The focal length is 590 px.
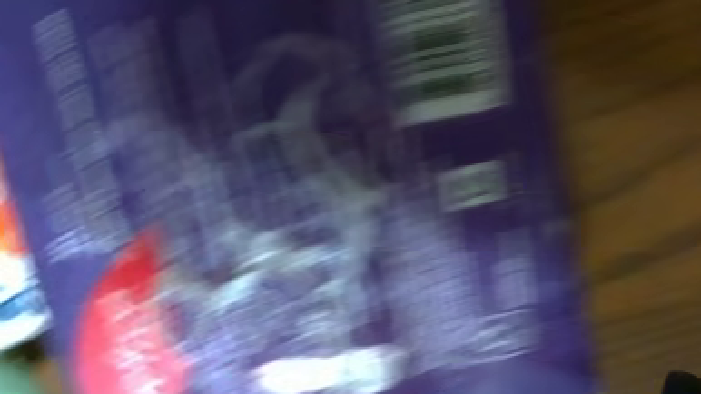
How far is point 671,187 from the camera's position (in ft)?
0.564

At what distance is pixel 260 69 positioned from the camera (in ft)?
0.425

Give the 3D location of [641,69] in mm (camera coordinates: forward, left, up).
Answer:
(166, -81, 35)

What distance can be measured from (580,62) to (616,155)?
0.094 ft

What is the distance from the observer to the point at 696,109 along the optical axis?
0.168m

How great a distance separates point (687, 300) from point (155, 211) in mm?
156

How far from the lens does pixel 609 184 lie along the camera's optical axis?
0.565 ft

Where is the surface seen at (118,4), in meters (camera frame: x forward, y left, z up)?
(0.128, 0.050, 0.041)

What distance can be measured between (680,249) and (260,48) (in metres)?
0.135

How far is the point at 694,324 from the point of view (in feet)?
0.586

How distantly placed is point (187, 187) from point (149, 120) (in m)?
0.017

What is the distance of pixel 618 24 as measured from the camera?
0.540 feet

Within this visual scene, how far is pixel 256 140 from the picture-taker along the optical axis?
132mm

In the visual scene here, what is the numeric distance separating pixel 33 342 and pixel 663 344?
7.85 inches

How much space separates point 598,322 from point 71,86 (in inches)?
6.28

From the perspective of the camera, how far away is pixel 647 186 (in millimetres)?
172

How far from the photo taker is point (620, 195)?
17.3cm

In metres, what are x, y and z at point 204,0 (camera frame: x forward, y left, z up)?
(0.128, 0.031, 0.042)
